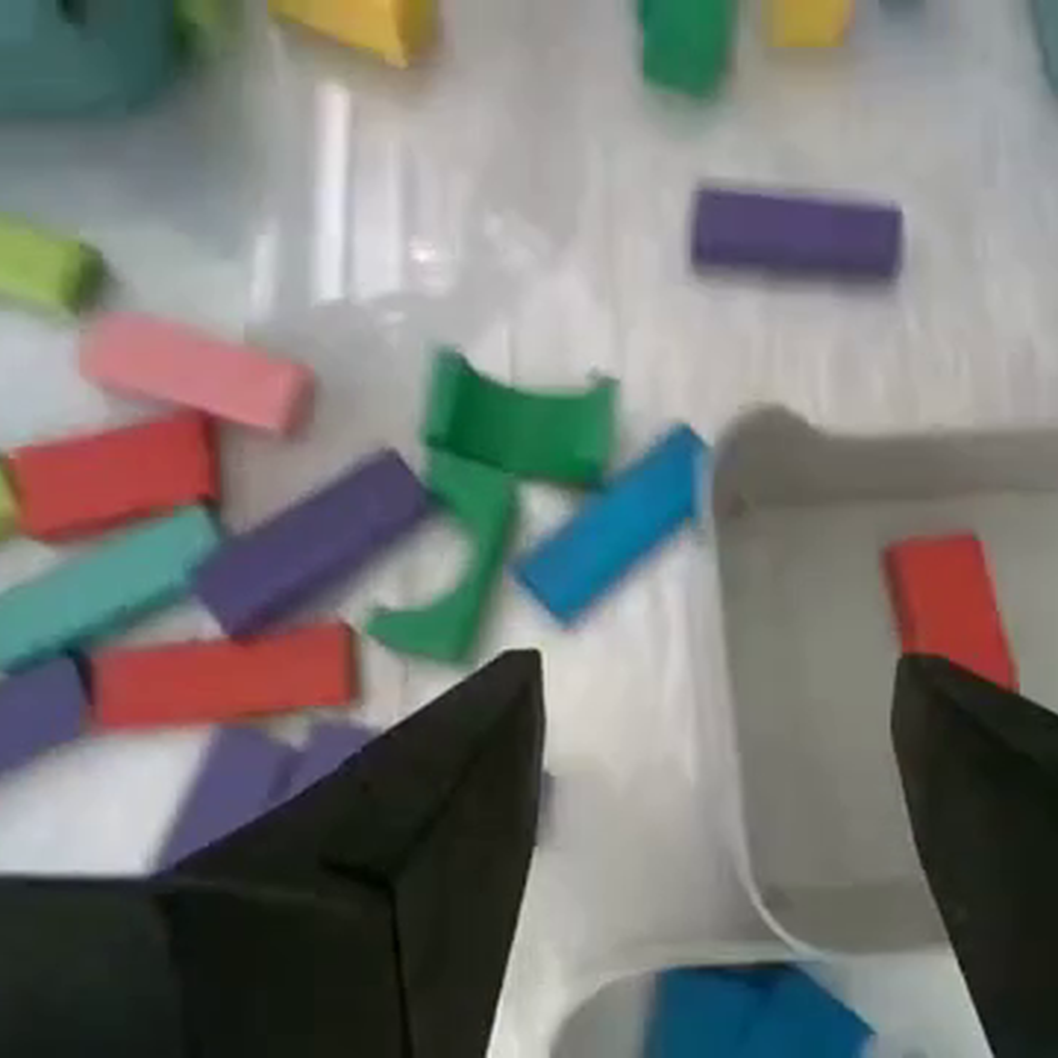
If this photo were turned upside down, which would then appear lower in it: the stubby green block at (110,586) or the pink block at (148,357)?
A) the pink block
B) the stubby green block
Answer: A
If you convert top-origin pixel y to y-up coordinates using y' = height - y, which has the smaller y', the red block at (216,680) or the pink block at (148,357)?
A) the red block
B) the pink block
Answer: A
